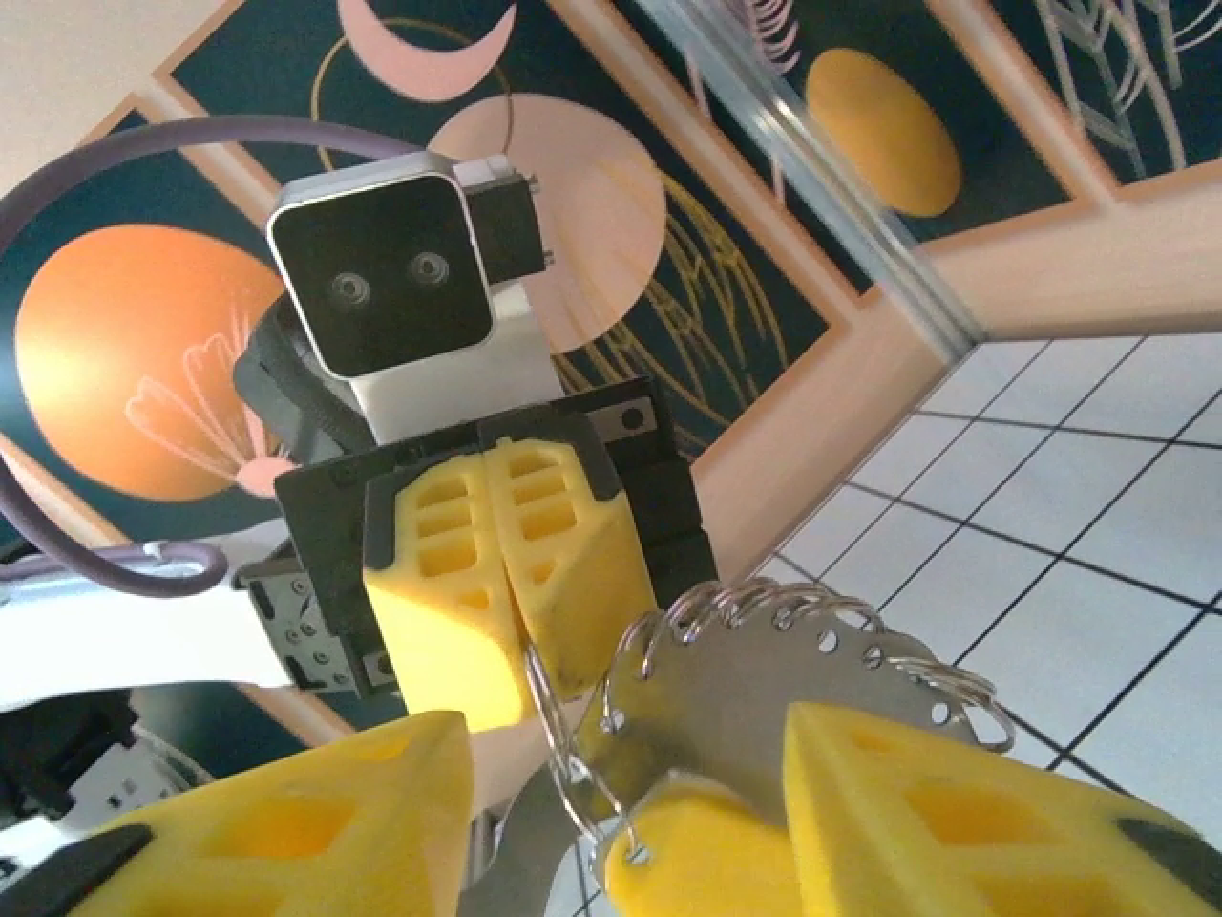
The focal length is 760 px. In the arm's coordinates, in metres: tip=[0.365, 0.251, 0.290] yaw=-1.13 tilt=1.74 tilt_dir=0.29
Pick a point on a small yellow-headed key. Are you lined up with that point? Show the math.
Small yellow-headed key: pixel (697, 849)
Where the gripper would land if lowered straight down: below the picture
Error right in the picture ≈ -0.010 m
Error up in the picture ≈ 0.012 m
Picture right, in the arm's axes = (cos(yaw), sin(yaw)) = (cos(-1.13), sin(-1.13)) = (0.427, -0.904)
Picture up, in the arm's axes = (-sin(yaw), cos(yaw)) = (0.904, 0.427)
Move = error right · picture right + error up · picture up = -0.010 · (0.427, -0.904) + 0.012 · (0.904, 0.427) = (0.007, 0.014) m
Target = tip + move = (0.365, 0.251) + (0.007, 0.014) = (0.372, 0.265) m
Length of the move = √(0.007² + 0.014²) = 0.016 m
Lined up (within 0.02 m)? 0.016 < 0.02, so yes
